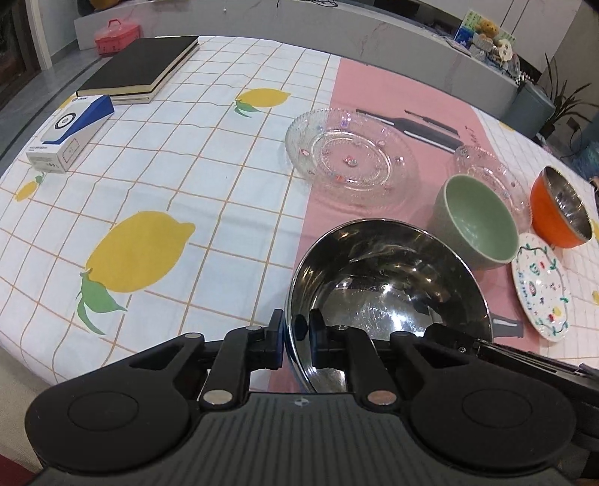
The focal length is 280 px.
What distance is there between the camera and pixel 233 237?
0.22 m

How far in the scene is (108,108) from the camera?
0.859 feet

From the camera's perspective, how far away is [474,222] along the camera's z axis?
0.25 meters

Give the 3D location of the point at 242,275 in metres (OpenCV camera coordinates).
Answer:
(-0.043, 0.019, 0.205)

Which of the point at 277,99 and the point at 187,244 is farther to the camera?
the point at 277,99

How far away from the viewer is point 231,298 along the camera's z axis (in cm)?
19.5

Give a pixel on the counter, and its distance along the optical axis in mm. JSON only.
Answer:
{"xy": [169, 176], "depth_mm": 238}

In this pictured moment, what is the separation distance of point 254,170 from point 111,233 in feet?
0.47

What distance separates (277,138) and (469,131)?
33.3cm

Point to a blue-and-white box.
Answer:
(69, 131)

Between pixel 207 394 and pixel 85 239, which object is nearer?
pixel 207 394

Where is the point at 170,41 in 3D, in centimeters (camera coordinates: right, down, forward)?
(-22.8, -37.0, 35.2)

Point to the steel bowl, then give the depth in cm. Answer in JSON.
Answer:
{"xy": [389, 295], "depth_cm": 18.4}

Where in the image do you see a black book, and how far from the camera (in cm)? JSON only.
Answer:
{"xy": [140, 69], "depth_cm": 29.6}

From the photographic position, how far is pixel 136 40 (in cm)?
34.8

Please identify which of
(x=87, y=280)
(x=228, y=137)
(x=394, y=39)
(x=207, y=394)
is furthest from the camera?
(x=394, y=39)

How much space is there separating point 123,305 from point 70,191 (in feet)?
0.50

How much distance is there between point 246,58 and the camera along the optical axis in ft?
1.23

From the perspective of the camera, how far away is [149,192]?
22.6 centimetres

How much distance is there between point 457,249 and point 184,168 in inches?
10.05

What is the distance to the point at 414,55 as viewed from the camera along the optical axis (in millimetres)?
1180
